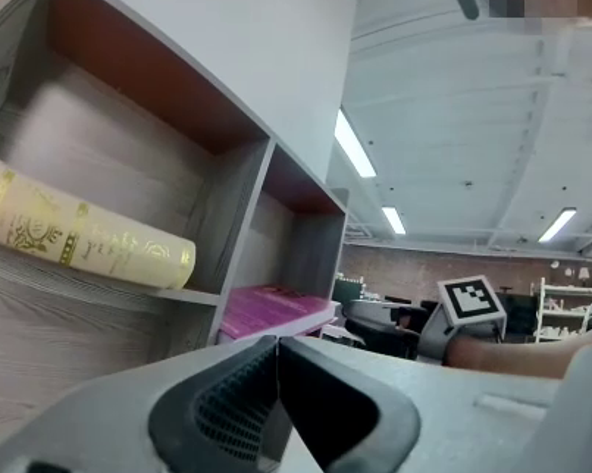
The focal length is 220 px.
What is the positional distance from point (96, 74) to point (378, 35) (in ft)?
6.171

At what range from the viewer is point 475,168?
7.544ft

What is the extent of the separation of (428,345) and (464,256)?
5366 millimetres

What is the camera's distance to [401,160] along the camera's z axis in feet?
8.620

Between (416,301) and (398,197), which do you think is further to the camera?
(416,301)

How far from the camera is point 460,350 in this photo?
0.626 feet

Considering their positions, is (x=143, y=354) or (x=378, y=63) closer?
(x=143, y=354)

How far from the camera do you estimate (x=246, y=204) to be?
252 millimetres

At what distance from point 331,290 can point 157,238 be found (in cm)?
36.1

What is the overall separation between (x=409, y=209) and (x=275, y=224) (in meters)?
3.880

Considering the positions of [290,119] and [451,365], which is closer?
[451,365]

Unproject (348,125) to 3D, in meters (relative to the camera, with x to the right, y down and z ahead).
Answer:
(0.458, -0.932, 1.738)

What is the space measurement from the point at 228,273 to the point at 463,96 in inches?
93.23

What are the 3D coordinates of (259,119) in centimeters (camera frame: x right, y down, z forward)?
(-4.4, -14.5, 25.2)

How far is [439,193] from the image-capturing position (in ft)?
9.914

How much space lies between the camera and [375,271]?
511.6cm

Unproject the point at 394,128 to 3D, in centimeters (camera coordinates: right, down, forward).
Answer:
(107.0, -114.6, 215.1)

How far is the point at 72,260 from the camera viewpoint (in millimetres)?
94

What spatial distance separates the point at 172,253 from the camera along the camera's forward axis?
14.7 centimetres

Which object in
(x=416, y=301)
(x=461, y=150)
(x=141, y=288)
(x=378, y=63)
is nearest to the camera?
(x=141, y=288)

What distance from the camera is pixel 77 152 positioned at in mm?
184

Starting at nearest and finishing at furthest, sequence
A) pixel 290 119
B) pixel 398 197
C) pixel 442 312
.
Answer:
pixel 442 312
pixel 290 119
pixel 398 197

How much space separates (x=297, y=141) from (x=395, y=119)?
2047 mm
